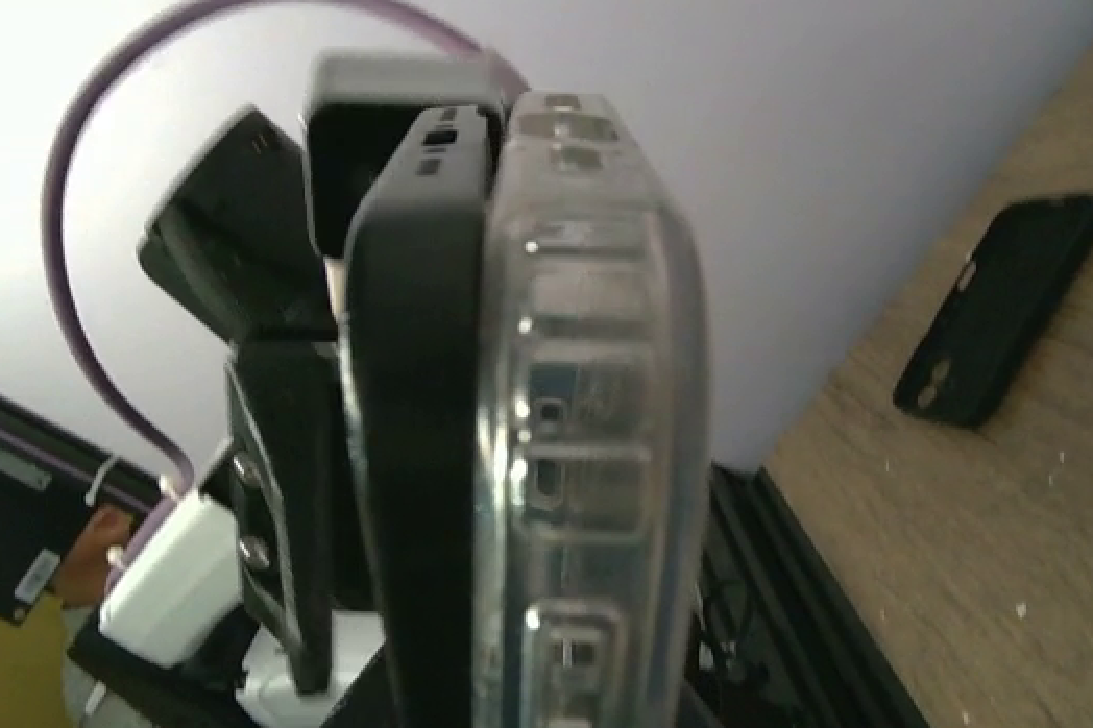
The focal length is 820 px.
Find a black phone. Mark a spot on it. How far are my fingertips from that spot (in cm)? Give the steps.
Where the fingertips would meet: at (520, 656), depth ≈ 9.5 cm
Black phone: at (1014, 280), depth ≈ 47.1 cm
Forward = object depth − fingertip depth = 47.1 − 9.5 = 37.6 cm
Right of the fingertips ≈ 29.5 cm
Down from the fingertips ≈ -8.2 cm
Distance = √(forward² + right² + down²) = √(37.6² + 29.5² + (-8.2)²) = 48.5 cm
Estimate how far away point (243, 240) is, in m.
0.258
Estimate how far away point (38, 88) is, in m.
0.618
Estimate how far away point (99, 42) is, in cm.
60.5
